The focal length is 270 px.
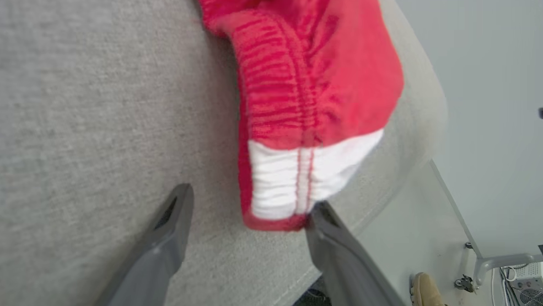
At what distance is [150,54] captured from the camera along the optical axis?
113mm

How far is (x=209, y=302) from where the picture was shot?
10.3cm

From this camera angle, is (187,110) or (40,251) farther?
(187,110)

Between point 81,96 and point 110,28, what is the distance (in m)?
0.033

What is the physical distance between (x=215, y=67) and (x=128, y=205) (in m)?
0.080

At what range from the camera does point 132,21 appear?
11.2 cm

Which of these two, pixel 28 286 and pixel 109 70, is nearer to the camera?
pixel 28 286

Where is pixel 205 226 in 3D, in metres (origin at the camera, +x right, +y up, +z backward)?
(-0.027, -0.030, -0.109)

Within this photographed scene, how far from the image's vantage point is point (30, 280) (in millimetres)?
67

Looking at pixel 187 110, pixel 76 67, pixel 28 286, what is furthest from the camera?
pixel 187 110

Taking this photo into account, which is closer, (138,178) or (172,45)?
(138,178)

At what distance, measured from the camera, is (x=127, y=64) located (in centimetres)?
10.4

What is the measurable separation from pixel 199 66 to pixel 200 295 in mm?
102

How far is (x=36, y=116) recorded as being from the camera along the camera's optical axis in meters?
0.078

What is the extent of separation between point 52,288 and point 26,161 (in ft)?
0.124

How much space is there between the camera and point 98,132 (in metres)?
0.090

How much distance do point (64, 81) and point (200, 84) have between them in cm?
5.5

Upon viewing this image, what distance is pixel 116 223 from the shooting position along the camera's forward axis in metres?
0.086

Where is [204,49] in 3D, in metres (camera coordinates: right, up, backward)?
(-0.033, 0.051, -0.136)

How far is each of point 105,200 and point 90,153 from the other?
1.6cm

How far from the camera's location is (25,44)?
0.081m

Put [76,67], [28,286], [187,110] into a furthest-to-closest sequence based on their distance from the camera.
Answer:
1. [187,110]
2. [76,67]
3. [28,286]

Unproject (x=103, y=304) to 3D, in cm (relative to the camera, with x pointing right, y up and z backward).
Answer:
(-3.8, -3.5, -5.6)
